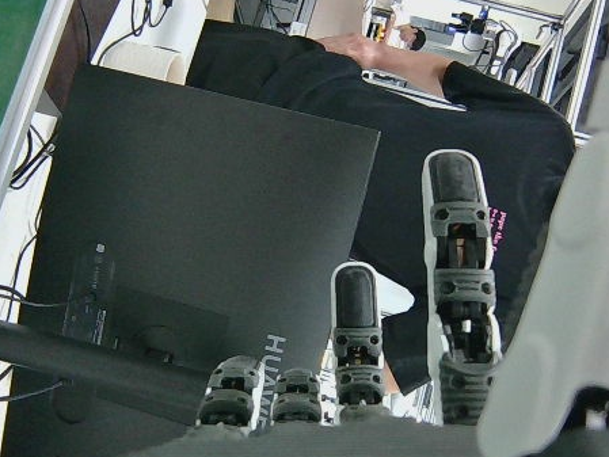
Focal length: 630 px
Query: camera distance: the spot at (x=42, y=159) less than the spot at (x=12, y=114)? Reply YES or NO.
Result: NO.
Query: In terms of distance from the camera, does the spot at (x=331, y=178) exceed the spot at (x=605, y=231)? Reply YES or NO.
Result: YES.
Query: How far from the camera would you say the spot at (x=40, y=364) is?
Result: 55.6 cm.
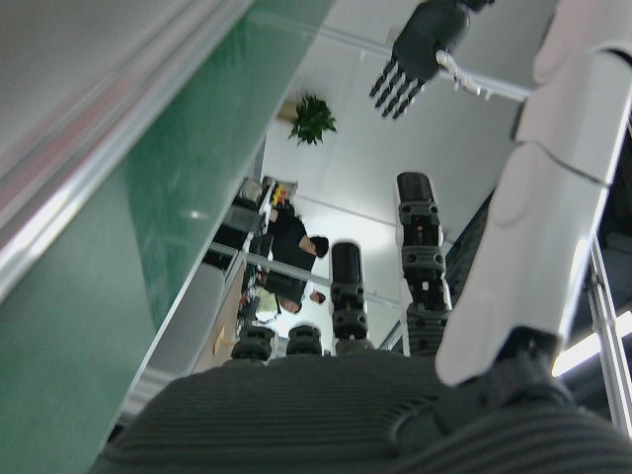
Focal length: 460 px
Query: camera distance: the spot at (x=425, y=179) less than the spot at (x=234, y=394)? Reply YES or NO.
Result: NO.
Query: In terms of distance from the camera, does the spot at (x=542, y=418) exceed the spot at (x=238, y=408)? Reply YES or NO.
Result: NO.
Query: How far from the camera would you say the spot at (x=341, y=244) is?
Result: 23.5 cm.
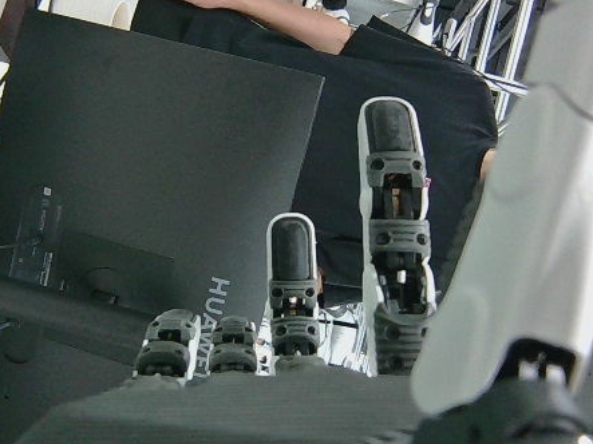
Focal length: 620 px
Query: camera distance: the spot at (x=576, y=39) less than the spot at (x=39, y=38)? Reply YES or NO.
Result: YES.
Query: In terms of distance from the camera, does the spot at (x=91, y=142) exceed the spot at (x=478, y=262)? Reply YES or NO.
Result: YES.
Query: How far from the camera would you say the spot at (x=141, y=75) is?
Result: 60.4 cm.
